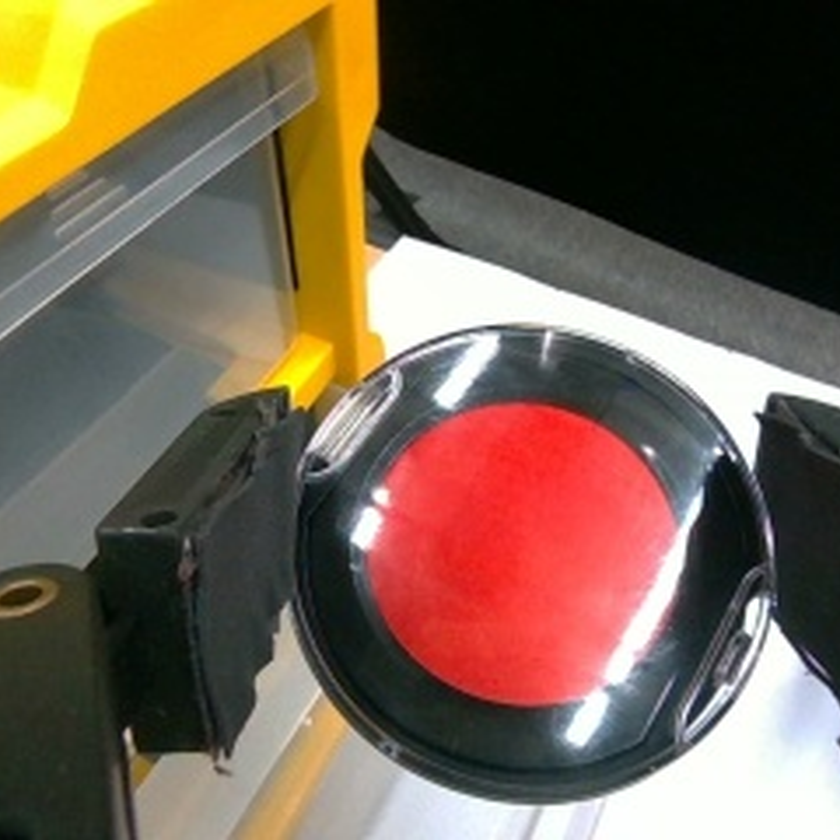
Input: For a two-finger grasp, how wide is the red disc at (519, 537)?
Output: roughly 3.4 centimetres
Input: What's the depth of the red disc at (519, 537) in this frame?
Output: roughly 8.6 centimetres
